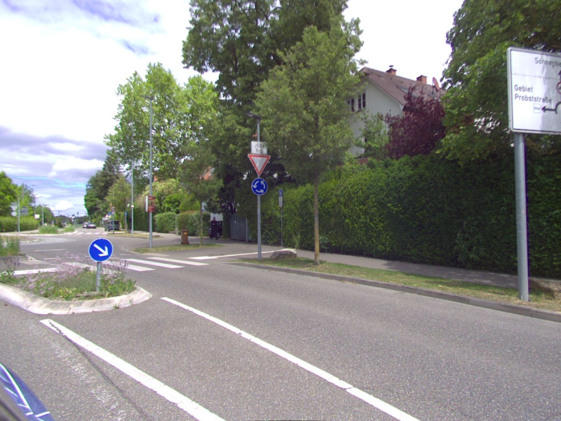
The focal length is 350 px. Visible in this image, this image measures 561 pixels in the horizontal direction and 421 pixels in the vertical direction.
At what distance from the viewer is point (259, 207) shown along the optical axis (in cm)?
2159

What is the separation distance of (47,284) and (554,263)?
11.3m

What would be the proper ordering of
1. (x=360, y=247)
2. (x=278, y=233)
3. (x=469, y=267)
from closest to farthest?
(x=469, y=267)
(x=360, y=247)
(x=278, y=233)

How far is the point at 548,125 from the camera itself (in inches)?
246

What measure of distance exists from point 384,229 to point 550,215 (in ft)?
17.9

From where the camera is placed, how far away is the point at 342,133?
9.96m

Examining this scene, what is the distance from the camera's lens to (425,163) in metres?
12.4

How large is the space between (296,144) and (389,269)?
4831 mm

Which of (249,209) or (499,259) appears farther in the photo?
(249,209)

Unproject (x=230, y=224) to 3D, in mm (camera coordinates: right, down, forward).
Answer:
(-3767, 987, 26505)

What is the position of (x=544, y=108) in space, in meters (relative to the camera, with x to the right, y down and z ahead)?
(4.82, -1.81, 6.23)

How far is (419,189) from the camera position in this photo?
11936mm

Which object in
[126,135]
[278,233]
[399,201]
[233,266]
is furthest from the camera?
[126,135]

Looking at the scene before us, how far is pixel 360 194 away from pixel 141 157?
4380 centimetres

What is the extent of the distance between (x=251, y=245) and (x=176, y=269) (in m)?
11.0

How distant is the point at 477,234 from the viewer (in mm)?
10198

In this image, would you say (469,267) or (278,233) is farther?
(278,233)

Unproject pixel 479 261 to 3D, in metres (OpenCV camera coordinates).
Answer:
(5.91, 1.46, 10.19)

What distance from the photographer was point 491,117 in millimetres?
8282

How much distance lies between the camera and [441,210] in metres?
11.2

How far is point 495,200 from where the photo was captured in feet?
32.2

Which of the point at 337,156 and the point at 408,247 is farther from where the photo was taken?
the point at 408,247

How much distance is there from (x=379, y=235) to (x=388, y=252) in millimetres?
745
